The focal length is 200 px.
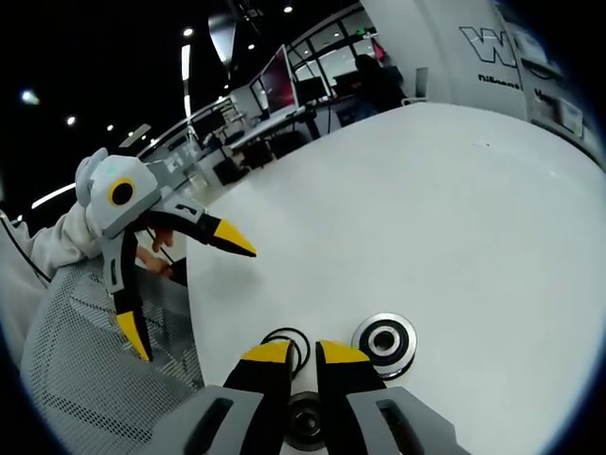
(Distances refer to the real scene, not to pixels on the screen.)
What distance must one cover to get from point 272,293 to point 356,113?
217.5 cm

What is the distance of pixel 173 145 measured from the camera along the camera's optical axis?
4022 mm

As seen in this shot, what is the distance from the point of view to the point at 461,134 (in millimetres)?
319

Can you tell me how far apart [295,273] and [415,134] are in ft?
1.462

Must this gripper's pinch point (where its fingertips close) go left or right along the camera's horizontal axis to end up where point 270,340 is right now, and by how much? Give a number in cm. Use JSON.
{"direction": "left", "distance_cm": 3.4}

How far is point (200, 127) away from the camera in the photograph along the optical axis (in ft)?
8.881

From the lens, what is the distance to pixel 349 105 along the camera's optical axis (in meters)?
1.695

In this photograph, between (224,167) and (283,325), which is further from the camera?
(224,167)

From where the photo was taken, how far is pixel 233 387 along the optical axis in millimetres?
63

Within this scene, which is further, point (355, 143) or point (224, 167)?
point (224, 167)

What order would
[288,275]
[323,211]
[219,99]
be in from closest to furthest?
[288,275]
[323,211]
[219,99]

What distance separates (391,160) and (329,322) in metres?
0.299

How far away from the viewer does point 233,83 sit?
12.704 ft

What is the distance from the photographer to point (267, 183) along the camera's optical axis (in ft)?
1.423

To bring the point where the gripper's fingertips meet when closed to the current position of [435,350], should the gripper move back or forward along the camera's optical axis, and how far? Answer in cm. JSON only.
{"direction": "back", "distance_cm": 2.5}

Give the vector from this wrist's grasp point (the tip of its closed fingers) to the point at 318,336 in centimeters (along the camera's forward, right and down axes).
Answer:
(1.9, 0.6, 1.2)

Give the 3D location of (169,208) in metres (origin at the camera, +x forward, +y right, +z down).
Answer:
(0.174, -0.144, -0.036)

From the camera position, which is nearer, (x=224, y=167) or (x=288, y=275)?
(x=288, y=275)

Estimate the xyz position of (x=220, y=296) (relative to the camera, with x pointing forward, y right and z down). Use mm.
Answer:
(219, -102, 65)

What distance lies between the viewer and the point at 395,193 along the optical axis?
0.240 meters

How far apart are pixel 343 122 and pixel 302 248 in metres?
2.062

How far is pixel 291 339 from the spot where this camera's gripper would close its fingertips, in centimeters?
3.4

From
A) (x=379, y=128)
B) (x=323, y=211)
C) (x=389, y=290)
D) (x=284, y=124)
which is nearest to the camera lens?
(x=389, y=290)

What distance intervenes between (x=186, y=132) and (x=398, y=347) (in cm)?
599.9

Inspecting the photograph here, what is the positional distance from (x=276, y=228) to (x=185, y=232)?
0.127 metres

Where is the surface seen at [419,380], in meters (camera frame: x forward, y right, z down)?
(0.091, 0.074, 0.089)

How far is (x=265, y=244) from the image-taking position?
0.857 ft
